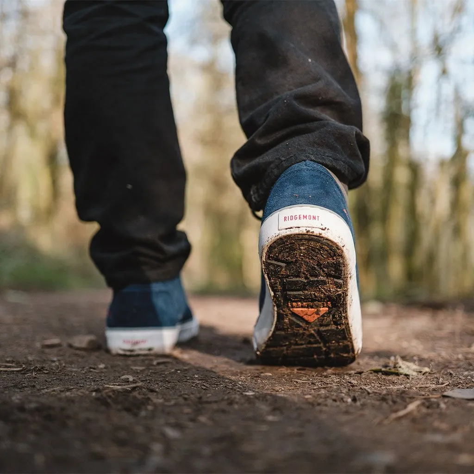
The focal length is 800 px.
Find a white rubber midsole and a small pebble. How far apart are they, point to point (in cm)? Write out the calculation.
White rubber midsole: pixel (316, 228), depth ≈ 72.6 cm
Small pebble: pixel (84, 342), depth ≈ 95.8 cm
Gap across the image ≈ 28.9 cm
Depth gap = 95.8 - 72.6 = 23.2 cm
Straight-line distance = sqrt(gap across the image^2 + depth gap^2) = sqrt(28.9^2 + 23.2^2) = 37.1 cm
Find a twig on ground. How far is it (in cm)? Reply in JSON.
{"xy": [124, 386], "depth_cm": 70.7}
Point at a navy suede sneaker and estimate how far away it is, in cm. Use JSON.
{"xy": [308, 273], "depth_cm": 73.8}
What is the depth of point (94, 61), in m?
0.91
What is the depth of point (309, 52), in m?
0.82
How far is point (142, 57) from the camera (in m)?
0.93
